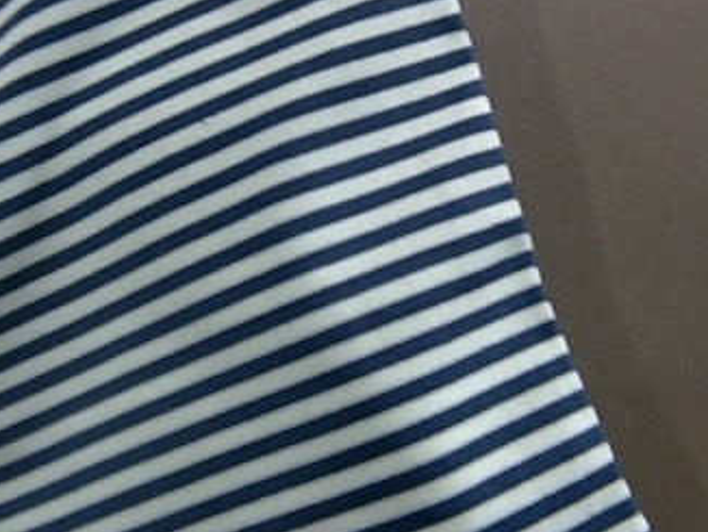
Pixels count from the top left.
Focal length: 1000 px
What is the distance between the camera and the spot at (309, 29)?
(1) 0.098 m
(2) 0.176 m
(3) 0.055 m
(2)
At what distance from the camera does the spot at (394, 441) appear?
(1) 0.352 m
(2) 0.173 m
(2)
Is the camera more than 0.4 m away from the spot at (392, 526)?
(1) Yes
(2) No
(2)
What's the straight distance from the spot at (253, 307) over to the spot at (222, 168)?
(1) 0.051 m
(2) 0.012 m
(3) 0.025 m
(3)
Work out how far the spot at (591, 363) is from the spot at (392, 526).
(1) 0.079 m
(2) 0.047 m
(2)
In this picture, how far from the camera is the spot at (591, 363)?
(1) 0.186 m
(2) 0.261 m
(1)
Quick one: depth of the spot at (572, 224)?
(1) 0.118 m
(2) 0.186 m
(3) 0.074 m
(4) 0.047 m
(2)
